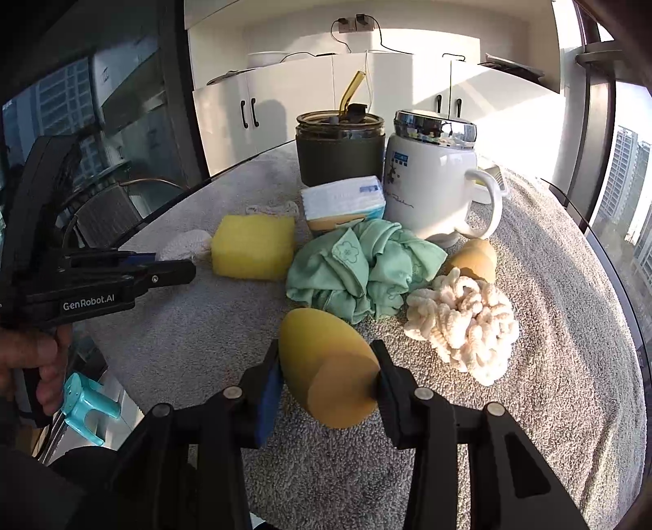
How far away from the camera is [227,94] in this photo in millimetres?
803

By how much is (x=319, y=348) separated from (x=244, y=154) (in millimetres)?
1159

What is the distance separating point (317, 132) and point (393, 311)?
0.161 m

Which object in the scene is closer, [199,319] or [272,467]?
[272,467]

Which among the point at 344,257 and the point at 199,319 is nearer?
the point at 344,257

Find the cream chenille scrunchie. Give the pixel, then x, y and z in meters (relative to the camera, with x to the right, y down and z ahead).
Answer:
(465, 326), at (0.074, 0.023, 0.117)

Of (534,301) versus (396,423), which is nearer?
(396,423)

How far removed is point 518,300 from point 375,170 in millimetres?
175

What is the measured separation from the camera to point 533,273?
18.7 cm

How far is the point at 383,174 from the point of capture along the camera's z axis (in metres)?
0.218

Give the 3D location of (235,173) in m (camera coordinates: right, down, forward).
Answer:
(-0.176, -0.213, 0.428)

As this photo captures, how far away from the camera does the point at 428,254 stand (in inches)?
5.68

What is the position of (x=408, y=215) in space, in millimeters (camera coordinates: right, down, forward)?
(72, -59, 205)

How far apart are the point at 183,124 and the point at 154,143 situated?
1.310 ft

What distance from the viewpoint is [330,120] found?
0.193 m

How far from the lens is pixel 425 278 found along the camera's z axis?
0.152m

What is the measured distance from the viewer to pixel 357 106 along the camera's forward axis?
0.725 ft

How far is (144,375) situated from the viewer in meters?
0.137

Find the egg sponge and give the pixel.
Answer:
(326, 367)

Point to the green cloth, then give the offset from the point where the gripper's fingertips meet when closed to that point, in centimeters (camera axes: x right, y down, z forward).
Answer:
(359, 273), offset (1.7, -4.2, 1.2)

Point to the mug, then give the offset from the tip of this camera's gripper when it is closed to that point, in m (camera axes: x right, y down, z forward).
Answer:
(431, 191), offset (0.084, -0.111, 0.052)
